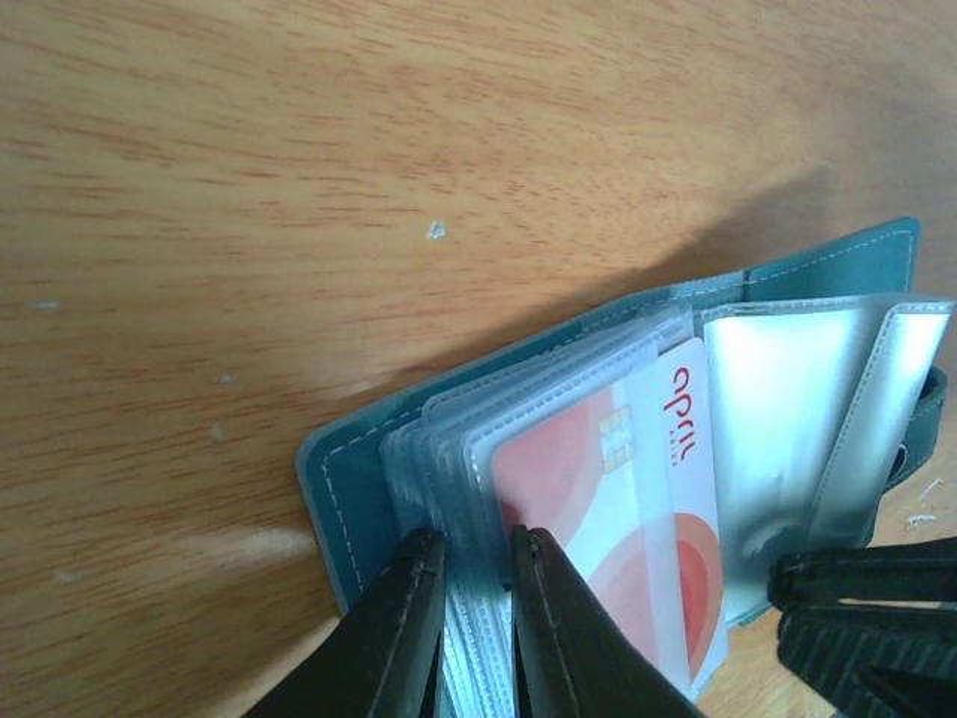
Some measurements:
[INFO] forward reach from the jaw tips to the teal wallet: 6.6 centimeters
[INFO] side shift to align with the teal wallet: 9.5 centimeters right
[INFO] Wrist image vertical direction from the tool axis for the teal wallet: Up
